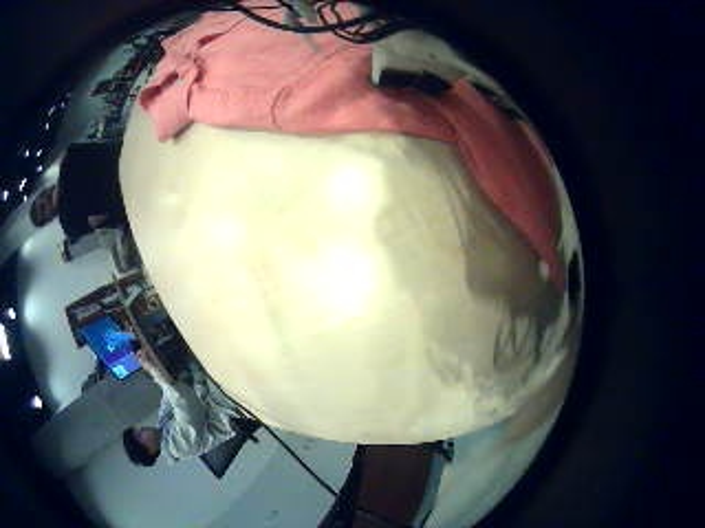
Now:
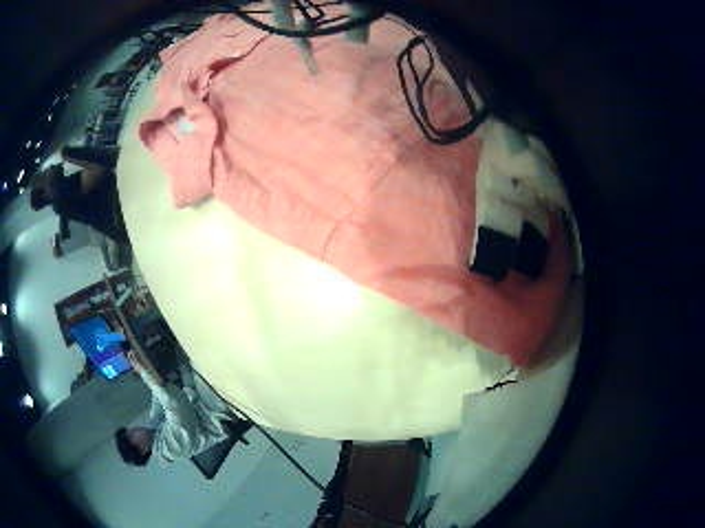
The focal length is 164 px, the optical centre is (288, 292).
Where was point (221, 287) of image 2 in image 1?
[218, 273]
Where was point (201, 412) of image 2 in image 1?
[210, 410]
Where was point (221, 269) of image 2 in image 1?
[217, 253]
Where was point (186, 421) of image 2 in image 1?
[194, 419]
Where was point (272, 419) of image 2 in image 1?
[279, 421]
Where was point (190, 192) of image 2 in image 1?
moved
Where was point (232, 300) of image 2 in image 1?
[230, 288]
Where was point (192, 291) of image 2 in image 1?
[191, 282]
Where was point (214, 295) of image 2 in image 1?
[212, 284]
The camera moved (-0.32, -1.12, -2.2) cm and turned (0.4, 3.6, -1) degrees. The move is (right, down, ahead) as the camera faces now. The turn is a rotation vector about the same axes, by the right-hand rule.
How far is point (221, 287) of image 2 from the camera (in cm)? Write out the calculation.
Same point in image 1: (218, 273)
Lens distortion: small
Without the rotation = (218, 273) rotated by (-0.4, -3.6, 1) degrees = (206, 272)
Shift in x = 206 - 221 = -15 px
Pixels from centre = 206 - 288 = -82 px
Depth = (focal length * move right - pixels from centre * move ahead) / shift = (164 * (-0.32) - (-82) * (-2.2)) / (-15) = (-52.48 - 180.4) / (-15) = -232.88 / (-15) = 15.5 cm
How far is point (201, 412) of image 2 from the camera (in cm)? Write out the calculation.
Same point in image 1: (210, 410)
Lens distortion: too large to triangulate
Estimated depth ~ 84.1 cm
